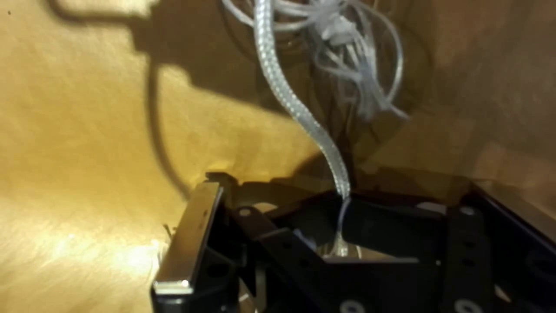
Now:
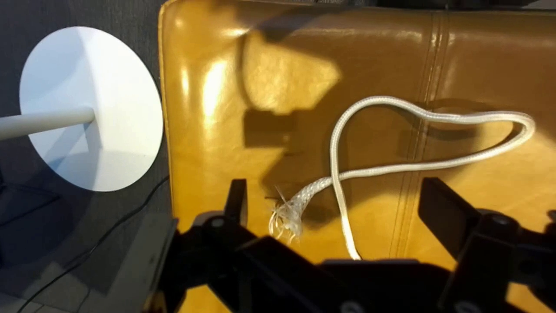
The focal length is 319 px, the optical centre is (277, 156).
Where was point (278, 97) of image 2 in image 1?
out of view
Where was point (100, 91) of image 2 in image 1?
out of view
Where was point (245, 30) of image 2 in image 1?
out of view
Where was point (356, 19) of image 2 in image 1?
out of view
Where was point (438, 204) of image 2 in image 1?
on the gripper
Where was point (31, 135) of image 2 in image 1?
out of view
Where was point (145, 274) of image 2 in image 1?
on the gripper
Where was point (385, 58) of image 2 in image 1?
out of view
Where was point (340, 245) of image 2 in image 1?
out of view
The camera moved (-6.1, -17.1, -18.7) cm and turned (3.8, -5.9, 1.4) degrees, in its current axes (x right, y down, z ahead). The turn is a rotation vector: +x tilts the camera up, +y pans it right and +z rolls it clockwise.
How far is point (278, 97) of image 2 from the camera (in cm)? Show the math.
Same point in image 1: out of view, so can't triangulate
Estimated depth ≈ 27.4 cm
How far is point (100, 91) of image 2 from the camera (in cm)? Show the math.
Same point in image 1: out of view, so can't triangulate
Estimated depth ≈ 118.1 cm
